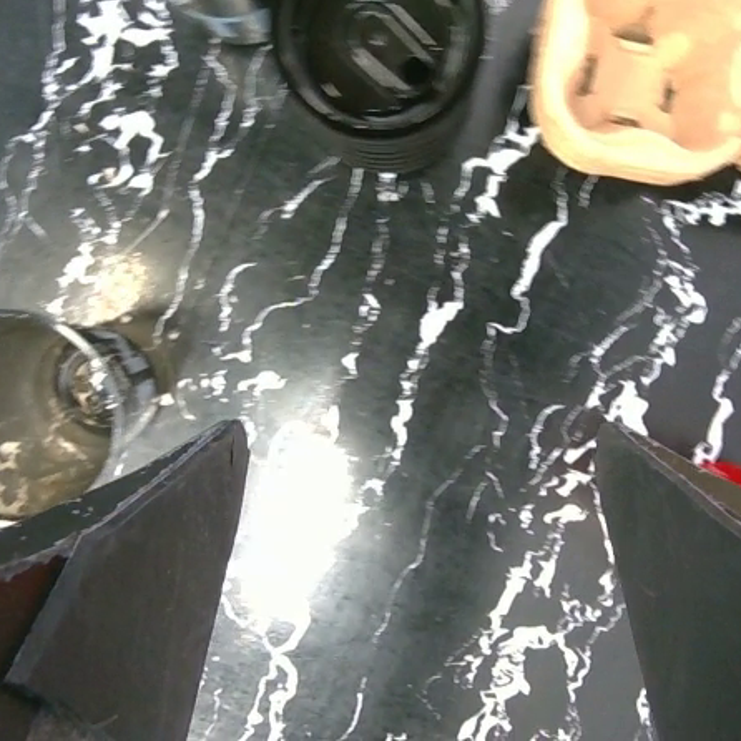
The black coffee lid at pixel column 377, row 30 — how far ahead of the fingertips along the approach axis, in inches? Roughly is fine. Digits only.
8
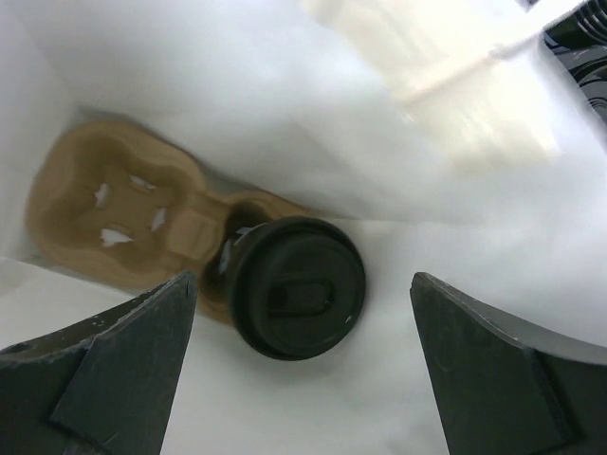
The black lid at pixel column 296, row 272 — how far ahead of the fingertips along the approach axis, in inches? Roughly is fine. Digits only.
2
